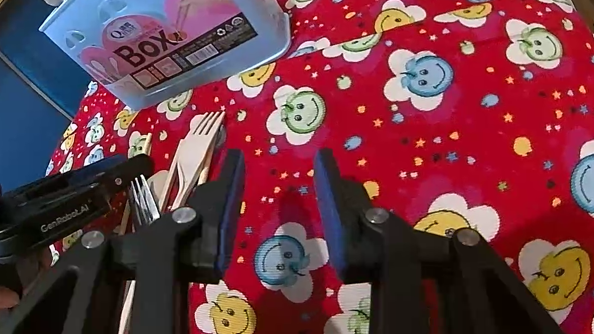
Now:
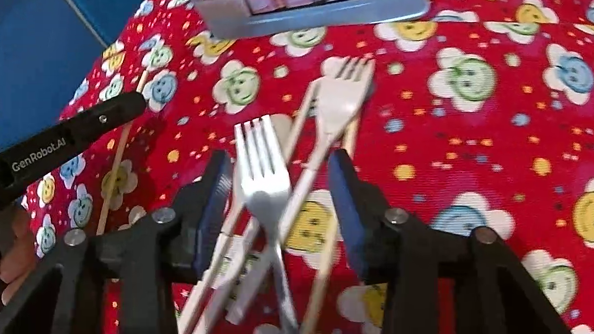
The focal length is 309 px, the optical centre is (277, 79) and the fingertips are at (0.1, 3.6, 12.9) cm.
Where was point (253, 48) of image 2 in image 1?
[147, 117]
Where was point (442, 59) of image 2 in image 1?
[277, 99]
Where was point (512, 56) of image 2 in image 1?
[344, 78]
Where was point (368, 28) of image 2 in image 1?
[222, 83]
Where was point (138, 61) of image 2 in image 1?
[82, 139]
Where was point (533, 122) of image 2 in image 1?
[365, 143]
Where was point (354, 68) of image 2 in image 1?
[207, 122]
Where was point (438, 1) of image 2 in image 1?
[299, 34]
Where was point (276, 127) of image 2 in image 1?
[154, 182]
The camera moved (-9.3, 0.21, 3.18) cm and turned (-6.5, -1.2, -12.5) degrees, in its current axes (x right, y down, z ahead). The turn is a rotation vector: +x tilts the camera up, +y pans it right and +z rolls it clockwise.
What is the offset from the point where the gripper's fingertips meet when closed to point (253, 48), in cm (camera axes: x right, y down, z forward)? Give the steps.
Same point in image 1: (147, 117)
Lens distortion: too large to triangulate
Depth ≈ 22.3 cm
Right of the camera = (x - centre x) · depth / focal length = (253 - 277) · 22.3 / 309 = -1.7 cm
Down from the camera = (y - centre y) · depth / focal length = (48 - 79) · 22.3 / 309 = -2.2 cm
From the fingertips = (right, down, depth) - fingertips = (-1.7, -2.2, 22.3) - (0.1, 3.6, 12.9) = (-1.8, -5.8, 9.4) cm
If I closed now, would that point be between the fingertips? no
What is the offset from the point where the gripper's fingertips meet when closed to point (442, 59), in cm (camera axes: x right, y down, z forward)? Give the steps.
Same point in image 1: (277, 99)
Lens distortion: too large to triangulate
Depth ≈ 16.3 cm
Right of the camera ≈ 9.7 cm
Down from the camera ≈ -1.2 cm
From the fingertips = (right, down, depth) - fingertips = (9.7, -1.2, 16.3) - (0.1, 3.6, 12.9) = (9.6, -4.8, 3.4) cm
If I closed now, would that point be between the fingertips? no
